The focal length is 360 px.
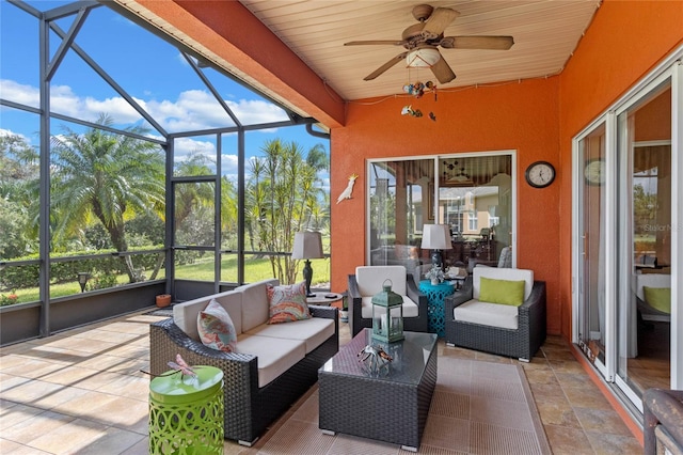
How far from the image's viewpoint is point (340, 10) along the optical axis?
3043 millimetres

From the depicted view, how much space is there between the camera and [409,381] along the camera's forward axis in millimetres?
2217

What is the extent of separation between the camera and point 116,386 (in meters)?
3.08

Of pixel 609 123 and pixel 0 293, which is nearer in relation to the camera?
pixel 609 123

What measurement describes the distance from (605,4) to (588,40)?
1.62 ft

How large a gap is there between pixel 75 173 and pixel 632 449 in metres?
6.34

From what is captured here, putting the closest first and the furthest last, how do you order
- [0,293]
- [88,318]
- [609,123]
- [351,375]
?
[351,375] < [609,123] < [0,293] < [88,318]

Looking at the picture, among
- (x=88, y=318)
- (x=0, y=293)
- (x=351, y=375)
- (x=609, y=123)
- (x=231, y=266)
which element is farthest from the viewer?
(x=231, y=266)

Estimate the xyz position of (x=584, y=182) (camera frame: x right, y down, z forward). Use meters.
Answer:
(2.50, -0.47, 3.75)

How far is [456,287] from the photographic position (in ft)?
15.1

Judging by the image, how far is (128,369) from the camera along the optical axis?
3457mm

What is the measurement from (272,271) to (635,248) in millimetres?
4598

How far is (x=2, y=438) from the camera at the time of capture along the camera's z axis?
2352 mm

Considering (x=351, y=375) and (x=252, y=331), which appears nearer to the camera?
(x=351, y=375)

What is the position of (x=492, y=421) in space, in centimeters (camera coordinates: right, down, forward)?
(105, 135, 253)

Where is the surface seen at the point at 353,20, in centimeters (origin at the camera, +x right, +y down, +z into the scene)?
(11, -182, 321)

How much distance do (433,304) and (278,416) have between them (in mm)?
2428

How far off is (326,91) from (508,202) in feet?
9.16

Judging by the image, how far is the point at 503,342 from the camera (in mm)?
3705

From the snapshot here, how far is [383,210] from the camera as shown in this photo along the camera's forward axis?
534 centimetres

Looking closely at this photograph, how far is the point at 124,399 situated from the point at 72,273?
2891 mm

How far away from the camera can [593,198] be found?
3.42 metres

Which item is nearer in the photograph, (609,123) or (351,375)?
(351,375)
